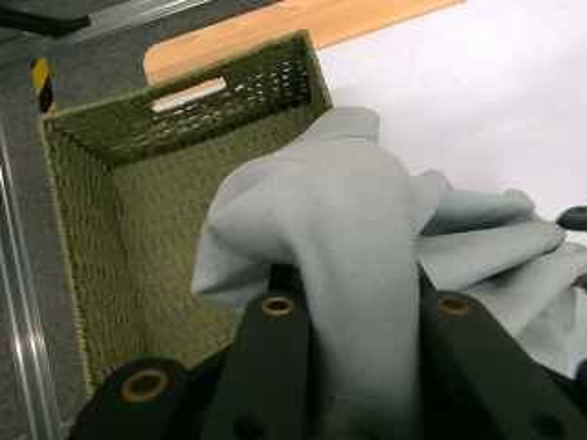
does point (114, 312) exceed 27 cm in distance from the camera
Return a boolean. True
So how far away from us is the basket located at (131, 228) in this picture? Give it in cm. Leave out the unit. 45.1
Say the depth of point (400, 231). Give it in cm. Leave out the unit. 7.9
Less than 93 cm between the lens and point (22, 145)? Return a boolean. False
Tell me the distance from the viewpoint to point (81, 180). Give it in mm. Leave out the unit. 394
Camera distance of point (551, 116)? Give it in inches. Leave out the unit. 17.4
